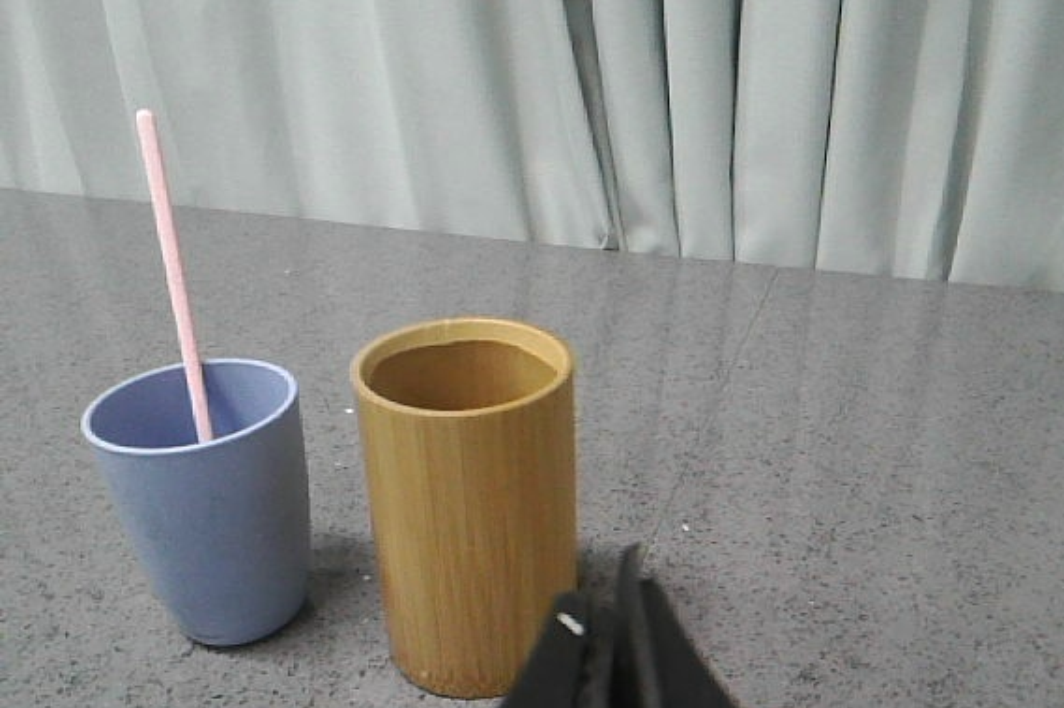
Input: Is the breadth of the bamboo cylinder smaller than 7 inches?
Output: Yes.
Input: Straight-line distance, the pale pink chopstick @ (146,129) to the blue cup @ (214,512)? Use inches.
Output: 6.6 inches.
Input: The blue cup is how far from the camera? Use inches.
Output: 13.8 inches.
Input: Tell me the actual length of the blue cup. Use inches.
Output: 4.7 inches.
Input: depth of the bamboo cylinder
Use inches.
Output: 15.1 inches.
